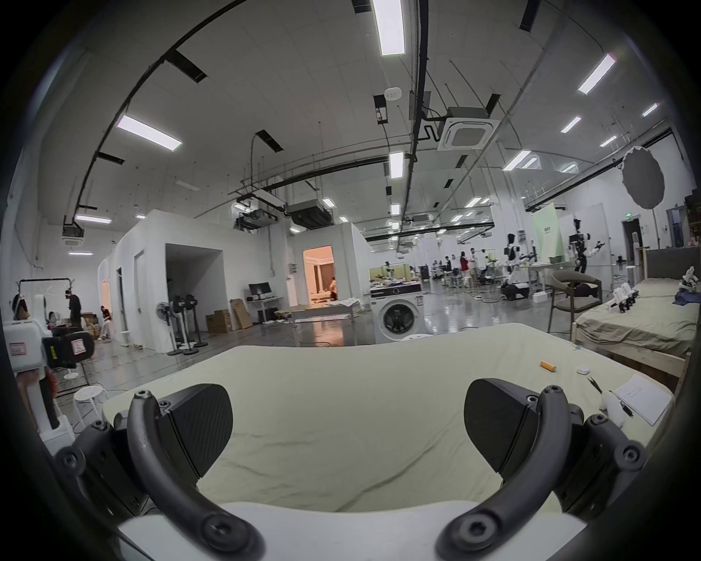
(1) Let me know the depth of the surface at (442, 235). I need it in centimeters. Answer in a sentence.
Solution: Seen from the camera, the surface at (442, 235) lies at a depth of 822.5 cm.
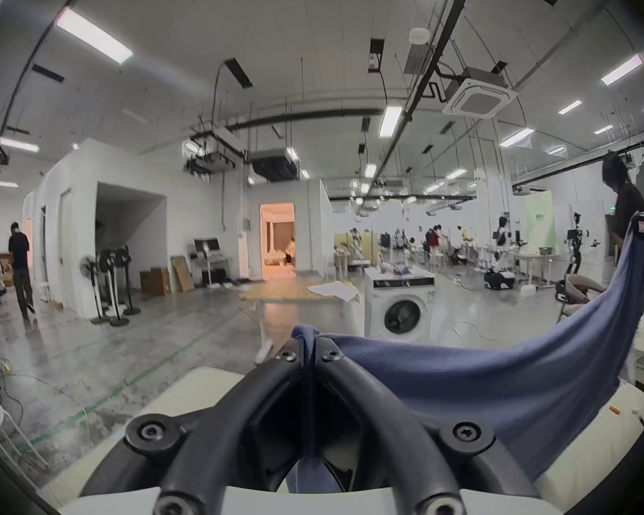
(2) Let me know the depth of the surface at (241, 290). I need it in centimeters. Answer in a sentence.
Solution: Seen from the camera, the surface at (241, 290) lies at a depth of 524.1 cm.
